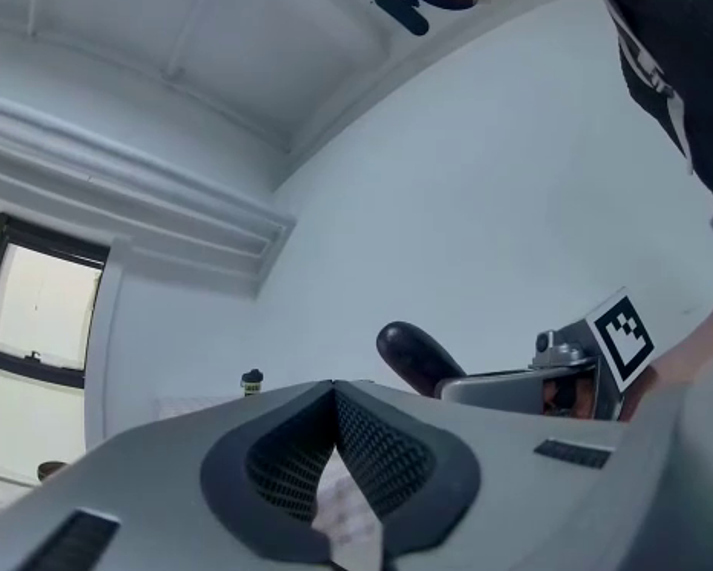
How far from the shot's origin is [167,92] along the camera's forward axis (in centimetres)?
113.1

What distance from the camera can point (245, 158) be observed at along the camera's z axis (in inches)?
66.60

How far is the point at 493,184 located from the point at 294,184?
1394 millimetres

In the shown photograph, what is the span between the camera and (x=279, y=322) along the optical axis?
137.9cm

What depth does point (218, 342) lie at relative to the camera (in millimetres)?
1412

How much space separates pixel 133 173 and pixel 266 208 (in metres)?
0.804

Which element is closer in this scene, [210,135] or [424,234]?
[424,234]

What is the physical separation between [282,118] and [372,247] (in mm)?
1904

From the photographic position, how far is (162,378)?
1.094 meters

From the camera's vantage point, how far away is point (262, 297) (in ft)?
5.214

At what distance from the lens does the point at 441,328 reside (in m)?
0.758

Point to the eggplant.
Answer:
(418,357)

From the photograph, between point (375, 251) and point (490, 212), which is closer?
point (490, 212)

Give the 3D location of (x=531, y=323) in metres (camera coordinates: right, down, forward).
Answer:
(0.498, 0.117, 0.580)

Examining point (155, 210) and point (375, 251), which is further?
point (155, 210)

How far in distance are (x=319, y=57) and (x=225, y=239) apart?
172.8cm

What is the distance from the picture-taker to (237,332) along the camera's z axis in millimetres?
1536

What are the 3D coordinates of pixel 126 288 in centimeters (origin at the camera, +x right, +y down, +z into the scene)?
(-136.8, 5.4, 101.0)
